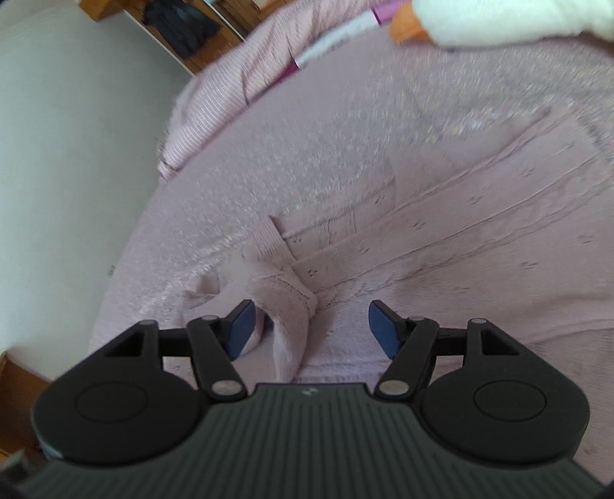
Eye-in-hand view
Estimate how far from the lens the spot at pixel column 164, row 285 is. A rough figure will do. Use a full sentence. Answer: Looking through the camera, the spot at pixel column 164, row 285 is about 428 mm away.
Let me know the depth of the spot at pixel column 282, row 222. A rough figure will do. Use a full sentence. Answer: The spot at pixel column 282, row 222 lies at roughly 320 mm from the camera.
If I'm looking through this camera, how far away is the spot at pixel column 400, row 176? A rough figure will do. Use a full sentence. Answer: The spot at pixel column 400, row 176 is at a depth of 242 mm.
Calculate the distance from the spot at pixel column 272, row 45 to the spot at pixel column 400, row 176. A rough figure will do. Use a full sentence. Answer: The distance separating the spot at pixel column 272, row 45 and the spot at pixel column 400, row 176 is roughly 751 mm.
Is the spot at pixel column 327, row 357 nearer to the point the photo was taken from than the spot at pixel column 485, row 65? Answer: yes
